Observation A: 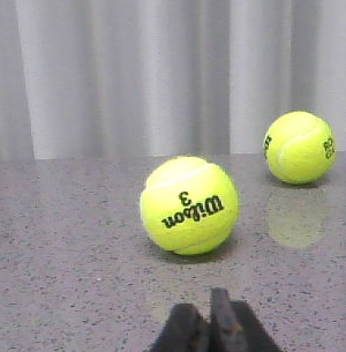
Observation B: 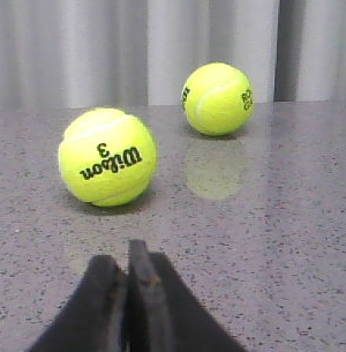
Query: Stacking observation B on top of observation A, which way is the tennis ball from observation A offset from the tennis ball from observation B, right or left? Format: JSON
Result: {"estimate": "right"}
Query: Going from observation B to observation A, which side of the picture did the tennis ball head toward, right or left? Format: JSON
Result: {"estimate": "right"}
